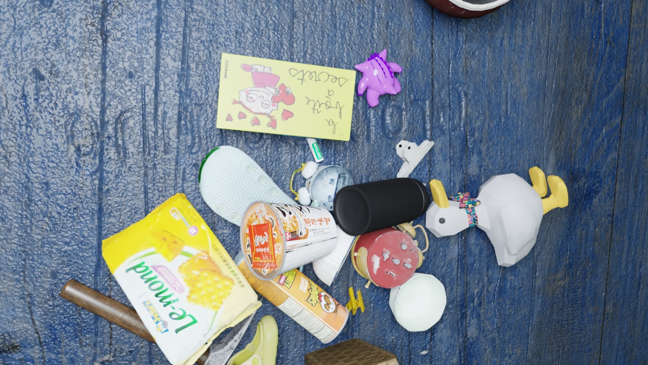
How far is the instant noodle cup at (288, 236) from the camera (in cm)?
75.4
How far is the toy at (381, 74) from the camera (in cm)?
85.7
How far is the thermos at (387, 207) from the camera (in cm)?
84.7
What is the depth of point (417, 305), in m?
0.905
